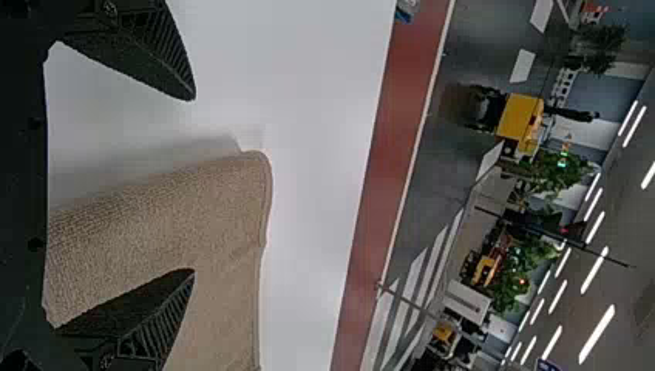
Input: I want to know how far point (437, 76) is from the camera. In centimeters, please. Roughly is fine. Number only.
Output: 296
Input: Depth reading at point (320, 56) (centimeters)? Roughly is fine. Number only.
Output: 34
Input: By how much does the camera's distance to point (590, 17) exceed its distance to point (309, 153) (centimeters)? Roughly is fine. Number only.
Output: 1102
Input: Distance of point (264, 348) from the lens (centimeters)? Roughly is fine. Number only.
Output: 47
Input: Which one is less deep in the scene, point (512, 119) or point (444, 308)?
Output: point (512, 119)
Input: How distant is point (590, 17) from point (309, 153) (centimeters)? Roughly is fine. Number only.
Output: 1538
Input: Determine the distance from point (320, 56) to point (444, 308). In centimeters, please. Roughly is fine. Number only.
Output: 871
